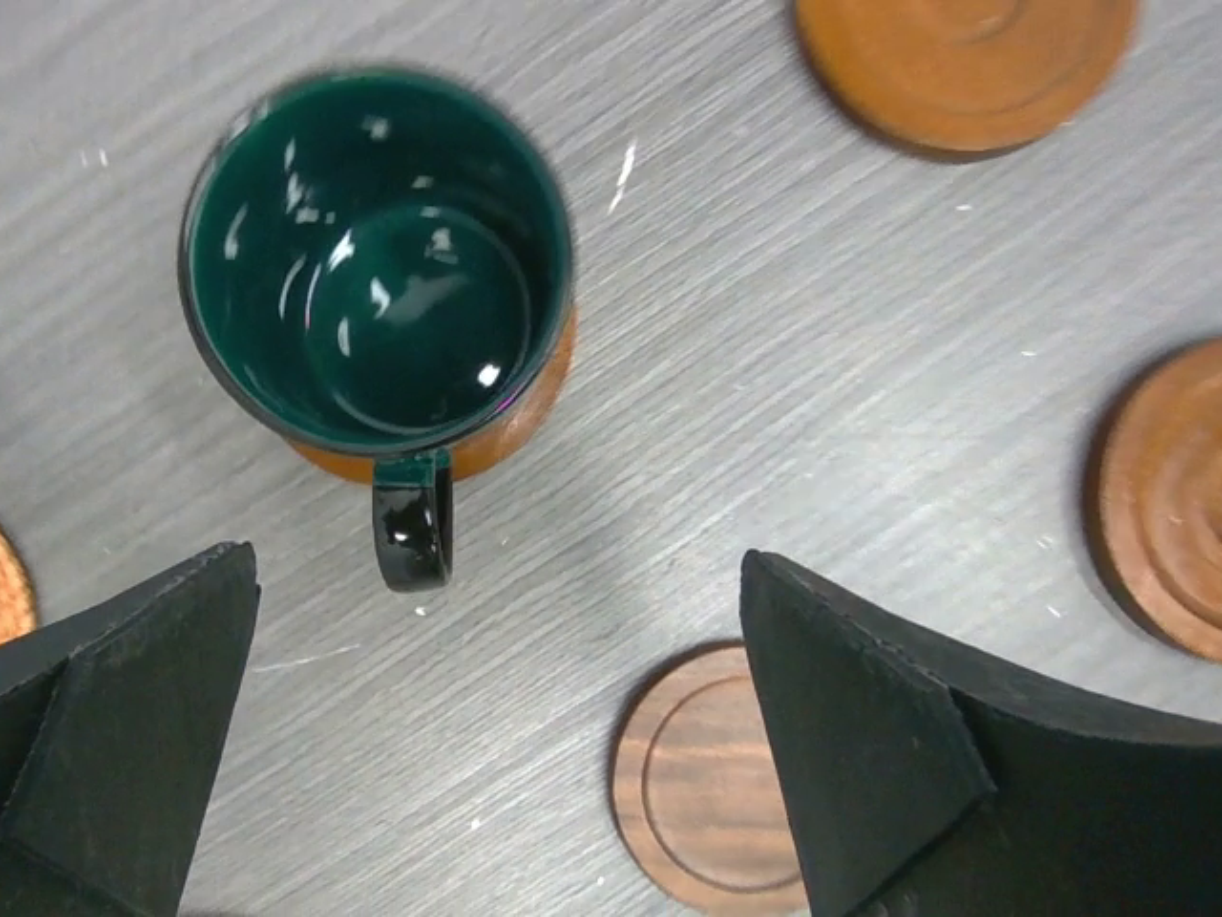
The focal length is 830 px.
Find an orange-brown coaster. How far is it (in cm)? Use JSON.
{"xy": [1209, 457], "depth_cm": 26.3}
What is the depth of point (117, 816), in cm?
9.7
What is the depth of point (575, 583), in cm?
27.5
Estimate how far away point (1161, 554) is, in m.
0.26
